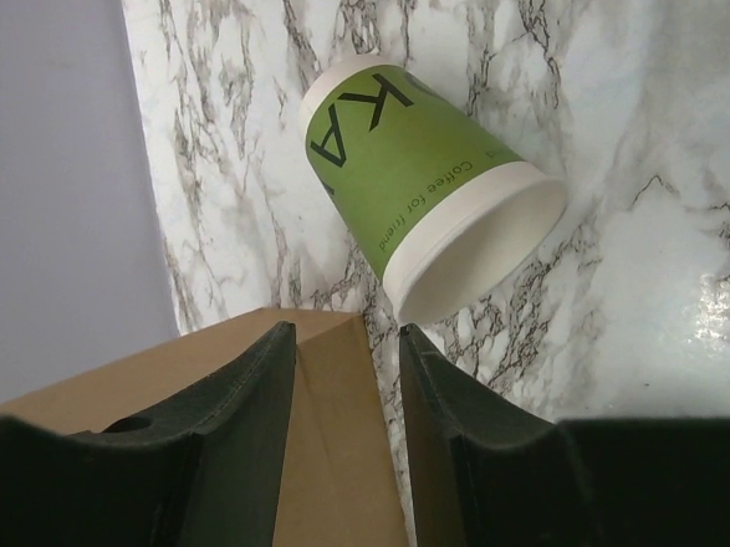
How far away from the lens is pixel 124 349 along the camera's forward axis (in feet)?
1.715

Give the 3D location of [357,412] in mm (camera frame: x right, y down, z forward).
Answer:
(-5, 93, 325)

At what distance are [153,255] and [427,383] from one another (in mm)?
493

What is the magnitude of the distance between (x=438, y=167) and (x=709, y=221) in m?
0.107

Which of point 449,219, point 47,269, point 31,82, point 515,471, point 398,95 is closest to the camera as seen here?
point 515,471

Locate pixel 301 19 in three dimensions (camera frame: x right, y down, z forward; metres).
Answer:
(-0.039, -0.157, 0.300)

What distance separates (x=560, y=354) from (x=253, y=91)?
0.270m

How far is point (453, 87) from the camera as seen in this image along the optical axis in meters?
0.243

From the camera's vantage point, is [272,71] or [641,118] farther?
[272,71]

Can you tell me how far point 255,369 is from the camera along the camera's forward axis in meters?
0.105

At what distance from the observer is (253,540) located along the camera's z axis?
9.4cm

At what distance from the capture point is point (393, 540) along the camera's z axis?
0.352 m

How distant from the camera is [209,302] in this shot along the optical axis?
480mm

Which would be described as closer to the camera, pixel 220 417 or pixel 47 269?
pixel 220 417

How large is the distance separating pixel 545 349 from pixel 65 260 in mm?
439

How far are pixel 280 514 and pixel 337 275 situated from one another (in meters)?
0.153

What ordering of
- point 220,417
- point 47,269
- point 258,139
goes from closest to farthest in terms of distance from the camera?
point 220,417 < point 258,139 < point 47,269

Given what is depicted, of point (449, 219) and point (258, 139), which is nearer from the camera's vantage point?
point (449, 219)

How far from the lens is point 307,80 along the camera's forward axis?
1.017ft

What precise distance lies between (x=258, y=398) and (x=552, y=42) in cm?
19.3

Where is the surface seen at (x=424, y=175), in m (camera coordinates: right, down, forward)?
(0.022, -0.037, 0.183)

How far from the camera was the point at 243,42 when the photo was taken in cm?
34.3

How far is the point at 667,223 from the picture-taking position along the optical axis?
0.195 metres
